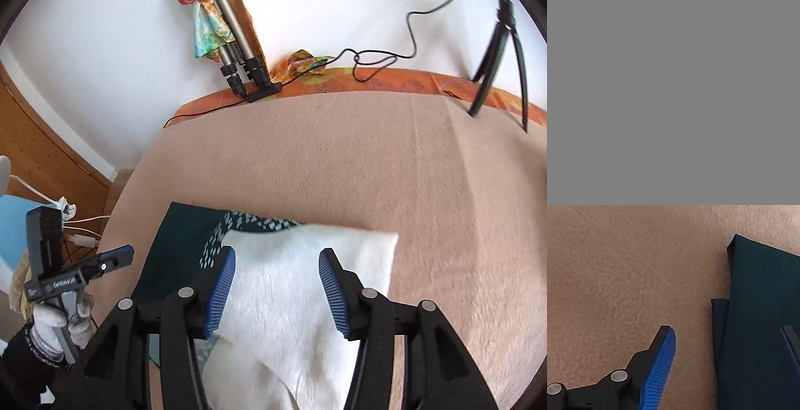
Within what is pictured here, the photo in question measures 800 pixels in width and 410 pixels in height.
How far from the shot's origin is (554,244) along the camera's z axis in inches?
5.66

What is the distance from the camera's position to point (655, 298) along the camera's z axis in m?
0.155

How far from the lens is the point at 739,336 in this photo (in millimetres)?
153

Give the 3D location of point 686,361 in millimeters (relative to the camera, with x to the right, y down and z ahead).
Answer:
(7, 35, 147)

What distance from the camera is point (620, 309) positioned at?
14.5 cm

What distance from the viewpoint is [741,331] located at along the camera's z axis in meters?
0.154

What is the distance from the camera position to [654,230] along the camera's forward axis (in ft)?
0.563

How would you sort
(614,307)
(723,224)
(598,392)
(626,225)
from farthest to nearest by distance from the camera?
(723,224) → (626,225) → (614,307) → (598,392)

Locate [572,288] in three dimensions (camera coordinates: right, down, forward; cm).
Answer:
(-6.5, -0.9, 14.0)

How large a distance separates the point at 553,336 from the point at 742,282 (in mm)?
133

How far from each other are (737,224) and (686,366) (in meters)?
0.137

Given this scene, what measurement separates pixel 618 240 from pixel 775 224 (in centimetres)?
16.4

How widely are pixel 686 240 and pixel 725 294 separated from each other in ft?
0.170

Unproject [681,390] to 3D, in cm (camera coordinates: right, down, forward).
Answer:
(0.3, 5.2, 13.9)

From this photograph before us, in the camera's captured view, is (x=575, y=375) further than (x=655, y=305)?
No

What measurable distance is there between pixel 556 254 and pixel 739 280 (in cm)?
13.2

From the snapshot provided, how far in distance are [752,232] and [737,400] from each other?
0.150 meters

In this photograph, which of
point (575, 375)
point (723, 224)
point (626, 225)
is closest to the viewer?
point (575, 375)

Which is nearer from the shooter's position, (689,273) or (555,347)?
(555,347)

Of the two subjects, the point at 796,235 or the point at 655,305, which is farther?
the point at 796,235

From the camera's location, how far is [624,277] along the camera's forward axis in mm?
153

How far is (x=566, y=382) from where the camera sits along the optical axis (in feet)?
0.399

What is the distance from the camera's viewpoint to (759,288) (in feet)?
0.531
